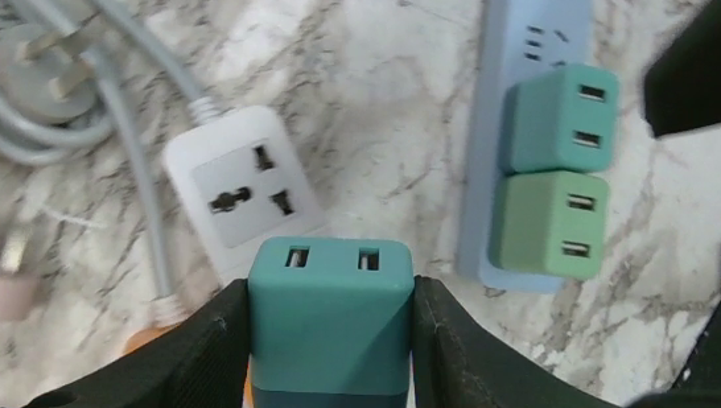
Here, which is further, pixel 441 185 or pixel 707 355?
pixel 707 355

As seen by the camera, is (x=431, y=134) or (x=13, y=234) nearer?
(x=13, y=234)

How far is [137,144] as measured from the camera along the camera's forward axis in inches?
8.69

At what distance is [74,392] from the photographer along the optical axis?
0.077 meters

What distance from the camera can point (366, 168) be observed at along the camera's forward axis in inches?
10.64

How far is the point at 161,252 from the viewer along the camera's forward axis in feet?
0.754

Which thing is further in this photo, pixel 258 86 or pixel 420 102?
pixel 420 102

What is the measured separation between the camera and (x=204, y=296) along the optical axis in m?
0.247

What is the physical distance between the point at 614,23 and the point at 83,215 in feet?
0.932

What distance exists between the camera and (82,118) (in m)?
0.217

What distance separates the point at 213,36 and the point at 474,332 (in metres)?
0.197

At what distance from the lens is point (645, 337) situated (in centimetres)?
31.1

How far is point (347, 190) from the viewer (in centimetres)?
26.7

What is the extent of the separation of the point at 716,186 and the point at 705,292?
2.41 inches

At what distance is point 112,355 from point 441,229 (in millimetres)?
158

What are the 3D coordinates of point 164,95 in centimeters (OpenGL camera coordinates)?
(-8.4, 4.6, -24.6)

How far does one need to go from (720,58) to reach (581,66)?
0.386ft

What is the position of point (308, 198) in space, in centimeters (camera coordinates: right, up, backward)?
(-2.1, 0.2, -23.1)

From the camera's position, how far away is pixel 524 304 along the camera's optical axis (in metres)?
0.291

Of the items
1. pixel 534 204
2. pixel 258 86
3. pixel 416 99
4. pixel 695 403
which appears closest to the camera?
pixel 695 403

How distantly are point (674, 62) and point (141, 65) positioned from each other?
8.14 inches

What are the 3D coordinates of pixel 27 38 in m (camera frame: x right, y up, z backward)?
(-0.116, 0.057, -0.200)

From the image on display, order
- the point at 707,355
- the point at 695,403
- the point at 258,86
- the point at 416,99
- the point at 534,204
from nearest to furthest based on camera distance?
the point at 695,403 → the point at 534,204 → the point at 258,86 → the point at 416,99 → the point at 707,355
